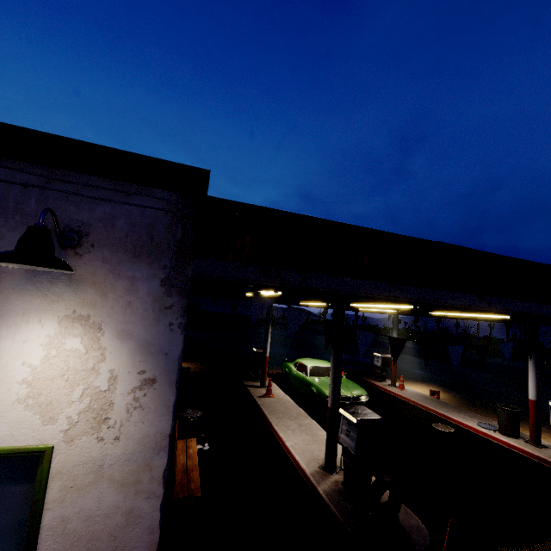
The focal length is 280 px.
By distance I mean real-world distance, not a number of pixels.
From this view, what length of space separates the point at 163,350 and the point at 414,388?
644 inches

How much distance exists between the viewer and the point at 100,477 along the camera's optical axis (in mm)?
2289

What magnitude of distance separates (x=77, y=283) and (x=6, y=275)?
493 millimetres

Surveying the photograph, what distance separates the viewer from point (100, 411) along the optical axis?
2326mm

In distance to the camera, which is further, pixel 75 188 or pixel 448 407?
pixel 448 407

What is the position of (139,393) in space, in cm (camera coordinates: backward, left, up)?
(-243, 120, -104)

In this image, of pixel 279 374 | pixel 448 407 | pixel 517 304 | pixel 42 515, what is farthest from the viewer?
pixel 279 374

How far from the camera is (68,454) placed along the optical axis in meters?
2.23

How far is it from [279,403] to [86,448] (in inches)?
356

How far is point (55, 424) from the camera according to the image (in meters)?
2.22

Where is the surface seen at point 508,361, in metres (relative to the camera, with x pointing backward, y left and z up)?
(-4.33, -3.66, -1.35)

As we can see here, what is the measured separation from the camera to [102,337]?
238 cm

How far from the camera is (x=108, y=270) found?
243 centimetres

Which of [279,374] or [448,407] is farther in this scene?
[279,374]

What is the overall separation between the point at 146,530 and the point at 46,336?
1.86m

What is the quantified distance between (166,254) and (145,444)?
1.69m

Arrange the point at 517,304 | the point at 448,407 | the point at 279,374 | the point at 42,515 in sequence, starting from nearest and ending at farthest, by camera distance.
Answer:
the point at 42,515 → the point at 517,304 → the point at 448,407 → the point at 279,374

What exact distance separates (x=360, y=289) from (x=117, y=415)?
2.71 metres

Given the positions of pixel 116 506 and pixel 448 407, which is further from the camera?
pixel 448 407

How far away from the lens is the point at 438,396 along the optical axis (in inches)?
529

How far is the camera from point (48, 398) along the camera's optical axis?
2.22 meters

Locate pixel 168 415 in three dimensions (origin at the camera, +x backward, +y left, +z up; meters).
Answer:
(-2.48, 0.97, -1.26)

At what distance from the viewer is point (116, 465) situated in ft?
7.64
